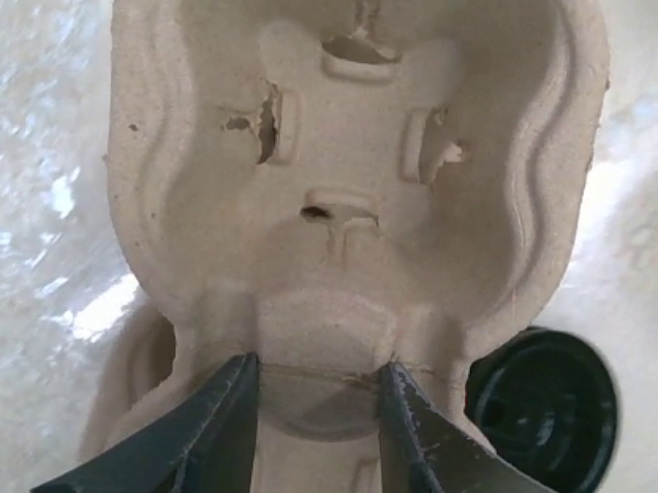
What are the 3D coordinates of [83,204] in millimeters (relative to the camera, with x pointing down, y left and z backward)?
(-18, 105, -267)

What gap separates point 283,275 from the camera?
0.495ft

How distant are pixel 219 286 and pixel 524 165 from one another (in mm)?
75

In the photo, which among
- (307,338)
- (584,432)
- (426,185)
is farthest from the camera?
(584,432)

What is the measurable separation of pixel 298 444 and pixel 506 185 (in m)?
0.09

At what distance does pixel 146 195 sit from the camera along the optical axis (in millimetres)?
136

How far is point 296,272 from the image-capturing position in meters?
0.15

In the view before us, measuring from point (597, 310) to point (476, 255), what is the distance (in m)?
0.19

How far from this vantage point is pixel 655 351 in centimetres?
31.6

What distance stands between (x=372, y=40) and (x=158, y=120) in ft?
0.20

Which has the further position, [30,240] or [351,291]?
[30,240]

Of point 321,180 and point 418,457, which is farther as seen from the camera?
point 321,180

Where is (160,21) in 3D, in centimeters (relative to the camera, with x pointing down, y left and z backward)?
(-4.7, 3.5, -13.1)

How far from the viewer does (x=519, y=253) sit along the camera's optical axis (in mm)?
136

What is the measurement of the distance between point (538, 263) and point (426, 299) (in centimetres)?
2.8

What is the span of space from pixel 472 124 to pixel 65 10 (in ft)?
0.63

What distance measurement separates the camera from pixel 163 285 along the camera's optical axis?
140mm

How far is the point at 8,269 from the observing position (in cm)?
26.3

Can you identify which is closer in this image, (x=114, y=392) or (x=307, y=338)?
(x=307, y=338)

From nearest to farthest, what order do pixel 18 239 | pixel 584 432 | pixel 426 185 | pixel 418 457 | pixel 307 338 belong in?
1. pixel 418 457
2. pixel 307 338
3. pixel 426 185
4. pixel 18 239
5. pixel 584 432

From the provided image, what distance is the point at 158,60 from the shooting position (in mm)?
132

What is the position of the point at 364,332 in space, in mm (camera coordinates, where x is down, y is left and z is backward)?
(20, -8, -142)

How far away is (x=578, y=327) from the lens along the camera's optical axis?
0.31 metres
